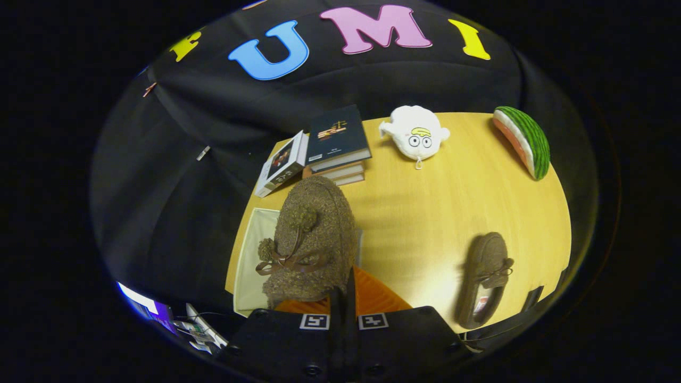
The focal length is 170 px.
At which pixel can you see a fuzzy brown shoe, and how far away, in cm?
(314,239), 12.1 cm

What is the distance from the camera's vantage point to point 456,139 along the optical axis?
448mm

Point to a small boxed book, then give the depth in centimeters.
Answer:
(282,165), 50.8 centimeters

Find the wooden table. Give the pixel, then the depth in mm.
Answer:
(441, 213), 357 mm

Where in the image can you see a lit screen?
[159, 314]

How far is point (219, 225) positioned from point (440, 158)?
1066mm

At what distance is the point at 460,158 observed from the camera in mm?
408

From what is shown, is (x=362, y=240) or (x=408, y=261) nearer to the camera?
(x=408, y=261)

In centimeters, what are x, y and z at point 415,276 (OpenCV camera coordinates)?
(14.4, 18.6, 30.8)

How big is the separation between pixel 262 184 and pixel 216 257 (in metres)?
0.605

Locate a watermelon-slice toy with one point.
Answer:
[524, 138]

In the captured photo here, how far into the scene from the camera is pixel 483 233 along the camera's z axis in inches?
11.26

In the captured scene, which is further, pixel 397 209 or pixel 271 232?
pixel 397 209

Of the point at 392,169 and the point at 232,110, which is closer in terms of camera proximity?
the point at 392,169

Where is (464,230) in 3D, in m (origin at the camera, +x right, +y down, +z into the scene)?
(0.259, 0.080, 0.312)

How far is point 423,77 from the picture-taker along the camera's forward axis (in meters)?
0.473

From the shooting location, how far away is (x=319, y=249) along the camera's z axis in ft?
0.380

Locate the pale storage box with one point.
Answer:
[254,260]

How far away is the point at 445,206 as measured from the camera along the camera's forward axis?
1.182 ft

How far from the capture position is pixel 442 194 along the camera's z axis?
14.92 inches

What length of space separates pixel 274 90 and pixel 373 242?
2.481ft

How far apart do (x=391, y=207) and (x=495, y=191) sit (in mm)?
283

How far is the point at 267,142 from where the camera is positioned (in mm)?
824
